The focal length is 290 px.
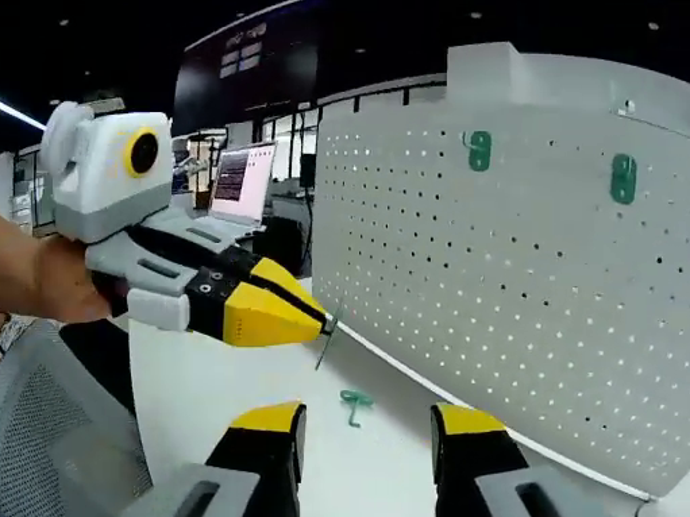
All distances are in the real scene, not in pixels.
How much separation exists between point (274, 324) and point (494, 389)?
0.291 m

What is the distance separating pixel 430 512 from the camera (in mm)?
180

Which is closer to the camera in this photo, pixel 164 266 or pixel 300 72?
pixel 164 266

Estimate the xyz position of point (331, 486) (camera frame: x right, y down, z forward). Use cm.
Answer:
(-1.7, 22.3, 21.4)

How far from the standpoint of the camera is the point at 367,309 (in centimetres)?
45.0

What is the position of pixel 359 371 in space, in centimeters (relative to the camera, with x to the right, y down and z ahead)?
(2.1, 16.8, 39.8)

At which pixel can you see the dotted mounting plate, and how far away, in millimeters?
[548,305], 226 millimeters

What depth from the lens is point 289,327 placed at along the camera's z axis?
0.129 metres

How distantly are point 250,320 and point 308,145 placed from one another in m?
5.607

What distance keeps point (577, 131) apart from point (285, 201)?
114.53 inches

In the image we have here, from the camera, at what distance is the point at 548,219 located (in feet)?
0.717

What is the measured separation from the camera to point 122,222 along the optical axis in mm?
120

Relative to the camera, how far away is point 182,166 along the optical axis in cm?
392.3

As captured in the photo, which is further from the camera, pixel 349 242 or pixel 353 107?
pixel 353 107

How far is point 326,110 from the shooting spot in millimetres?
4889

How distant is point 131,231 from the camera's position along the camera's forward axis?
0.131 m

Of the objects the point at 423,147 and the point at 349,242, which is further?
the point at 349,242

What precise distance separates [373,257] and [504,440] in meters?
0.364
